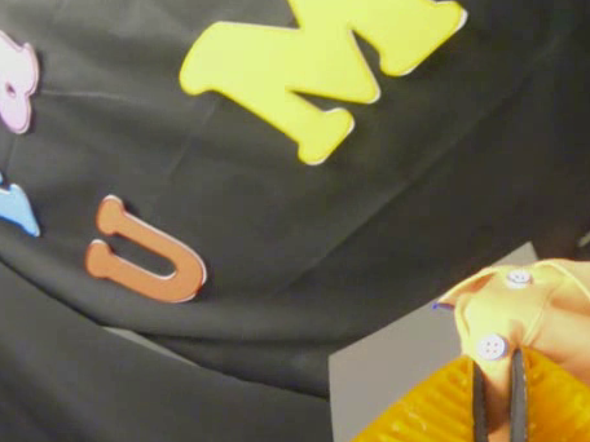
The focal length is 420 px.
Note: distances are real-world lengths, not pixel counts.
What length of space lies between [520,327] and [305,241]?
729mm

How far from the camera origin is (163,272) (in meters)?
0.955

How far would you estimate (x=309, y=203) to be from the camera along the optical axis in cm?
78.1

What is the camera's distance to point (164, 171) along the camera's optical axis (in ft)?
2.471

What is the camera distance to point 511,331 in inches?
4.88

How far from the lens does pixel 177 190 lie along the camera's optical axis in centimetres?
78.6

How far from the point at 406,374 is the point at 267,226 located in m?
0.461

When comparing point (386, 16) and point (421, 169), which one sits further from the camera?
point (421, 169)

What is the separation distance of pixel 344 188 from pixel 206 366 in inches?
32.05

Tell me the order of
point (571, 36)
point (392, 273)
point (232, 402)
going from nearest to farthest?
1. point (571, 36)
2. point (392, 273)
3. point (232, 402)

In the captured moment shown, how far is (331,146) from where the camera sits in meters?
0.686

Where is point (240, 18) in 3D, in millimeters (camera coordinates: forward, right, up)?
(539, -114, 315)

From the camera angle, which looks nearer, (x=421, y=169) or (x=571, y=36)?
(x=571, y=36)

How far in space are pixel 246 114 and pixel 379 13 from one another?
271 mm

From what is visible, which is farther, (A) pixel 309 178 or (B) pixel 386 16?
(A) pixel 309 178

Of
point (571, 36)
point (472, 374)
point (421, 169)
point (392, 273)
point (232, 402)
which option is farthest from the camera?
point (232, 402)

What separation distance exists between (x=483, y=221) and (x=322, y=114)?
0.412 m

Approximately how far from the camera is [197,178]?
0.763 metres

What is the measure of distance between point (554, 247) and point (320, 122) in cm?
61.6

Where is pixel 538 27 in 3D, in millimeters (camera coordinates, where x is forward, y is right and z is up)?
(501, 348, 354)

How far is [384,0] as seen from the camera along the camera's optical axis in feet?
1.640

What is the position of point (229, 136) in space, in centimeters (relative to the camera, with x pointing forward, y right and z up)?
(69.2, -12.0, 15.4)

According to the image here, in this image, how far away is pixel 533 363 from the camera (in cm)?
11.1
